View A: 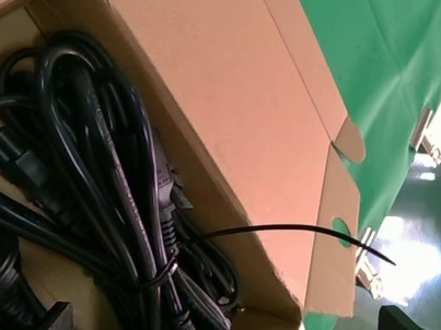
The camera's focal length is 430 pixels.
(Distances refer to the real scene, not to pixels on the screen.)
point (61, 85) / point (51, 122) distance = 0.7 inches
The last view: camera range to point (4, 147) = 7.2 inches
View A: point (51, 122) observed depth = 6.6 inches
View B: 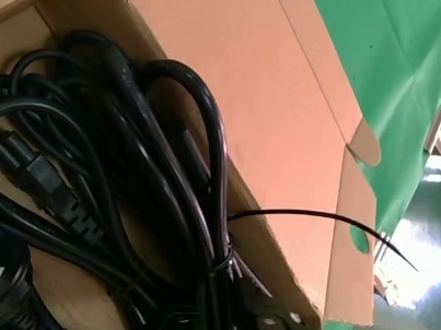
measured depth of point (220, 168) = 6.8 inches
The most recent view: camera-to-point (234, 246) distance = 9.8 inches
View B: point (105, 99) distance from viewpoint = 6.8 inches
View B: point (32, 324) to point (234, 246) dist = 4.5 inches
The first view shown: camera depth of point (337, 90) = 16.4 inches
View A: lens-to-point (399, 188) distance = 20.3 inches
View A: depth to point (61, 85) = 7.0 inches
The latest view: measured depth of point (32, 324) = 6.8 inches
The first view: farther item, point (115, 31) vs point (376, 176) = point (376, 176)
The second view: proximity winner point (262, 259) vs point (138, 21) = point (138, 21)
